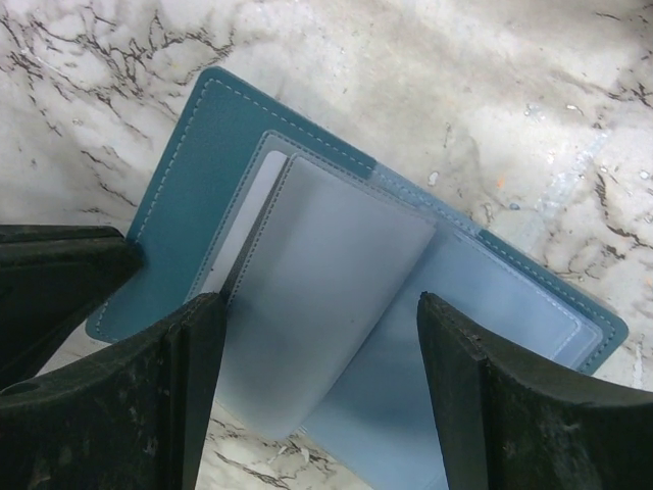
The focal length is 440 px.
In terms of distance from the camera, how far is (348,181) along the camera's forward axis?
13.1cm

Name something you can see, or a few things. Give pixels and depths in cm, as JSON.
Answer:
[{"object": "card holder", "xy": [197, 195], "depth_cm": 13.8}]

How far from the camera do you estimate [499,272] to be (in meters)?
0.141

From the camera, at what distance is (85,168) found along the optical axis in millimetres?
172

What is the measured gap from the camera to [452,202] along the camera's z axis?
0.485ft

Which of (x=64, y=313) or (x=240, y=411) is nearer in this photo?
(x=64, y=313)

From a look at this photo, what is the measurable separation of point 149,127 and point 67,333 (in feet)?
0.251

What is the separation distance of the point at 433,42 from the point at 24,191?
165 mm

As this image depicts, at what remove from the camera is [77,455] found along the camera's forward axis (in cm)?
6.6

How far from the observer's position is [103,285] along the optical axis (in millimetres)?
138

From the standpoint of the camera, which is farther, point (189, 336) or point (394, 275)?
point (394, 275)

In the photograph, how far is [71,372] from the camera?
0.277ft

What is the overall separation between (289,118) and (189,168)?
0.112ft

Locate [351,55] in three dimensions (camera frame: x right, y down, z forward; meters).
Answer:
(0.008, -0.062, 0.144)

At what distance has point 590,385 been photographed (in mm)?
70

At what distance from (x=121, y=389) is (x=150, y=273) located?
73mm

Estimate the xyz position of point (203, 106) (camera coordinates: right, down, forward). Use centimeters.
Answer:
(-3.6, -4.0, 13.0)

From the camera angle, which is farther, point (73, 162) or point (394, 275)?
point (73, 162)
